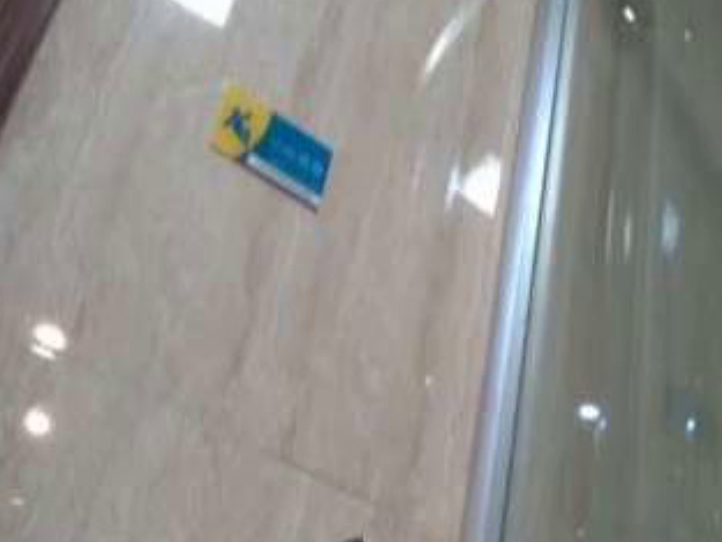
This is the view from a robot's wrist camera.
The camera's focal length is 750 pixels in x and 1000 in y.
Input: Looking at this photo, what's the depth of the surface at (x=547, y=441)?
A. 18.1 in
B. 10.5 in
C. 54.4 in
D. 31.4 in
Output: D. 31.4 in
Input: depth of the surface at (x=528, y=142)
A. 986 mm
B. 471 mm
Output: A. 986 mm
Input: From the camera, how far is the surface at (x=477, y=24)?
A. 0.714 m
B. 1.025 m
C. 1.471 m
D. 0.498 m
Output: B. 1.025 m
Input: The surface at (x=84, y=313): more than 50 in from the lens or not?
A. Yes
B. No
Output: B. No
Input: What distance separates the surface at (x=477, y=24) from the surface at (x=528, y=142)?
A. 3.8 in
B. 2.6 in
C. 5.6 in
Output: C. 5.6 in
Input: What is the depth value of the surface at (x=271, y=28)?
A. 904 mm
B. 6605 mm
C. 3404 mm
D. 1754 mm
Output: A. 904 mm
